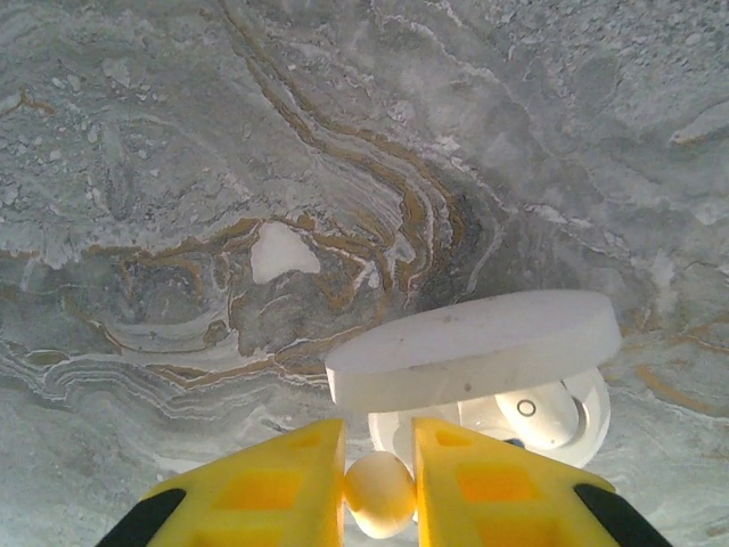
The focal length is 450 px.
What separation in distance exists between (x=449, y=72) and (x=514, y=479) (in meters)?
0.10

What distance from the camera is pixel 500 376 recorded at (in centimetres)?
7.3

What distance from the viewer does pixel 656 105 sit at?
112mm

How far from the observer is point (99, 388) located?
15.1cm

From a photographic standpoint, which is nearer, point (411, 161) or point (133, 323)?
point (411, 161)

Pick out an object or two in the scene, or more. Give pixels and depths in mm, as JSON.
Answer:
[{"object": "earbud", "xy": [378, 496], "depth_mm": 84}]

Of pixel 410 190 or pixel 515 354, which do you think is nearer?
pixel 515 354

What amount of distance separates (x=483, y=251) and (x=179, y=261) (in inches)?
3.66

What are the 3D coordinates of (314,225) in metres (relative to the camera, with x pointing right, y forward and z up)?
(-0.016, 0.131, 0.014)

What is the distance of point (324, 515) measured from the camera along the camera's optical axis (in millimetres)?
60

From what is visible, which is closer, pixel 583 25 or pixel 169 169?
pixel 583 25

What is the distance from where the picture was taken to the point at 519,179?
120 mm

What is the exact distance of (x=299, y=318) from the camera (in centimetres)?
13.6

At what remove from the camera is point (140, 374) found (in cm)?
14.8

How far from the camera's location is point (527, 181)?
0.12m

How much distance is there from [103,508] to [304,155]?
0.14 m

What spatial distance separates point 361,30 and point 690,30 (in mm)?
83

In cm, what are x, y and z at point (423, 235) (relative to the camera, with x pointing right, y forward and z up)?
(1.5, 12.6, 1.1)
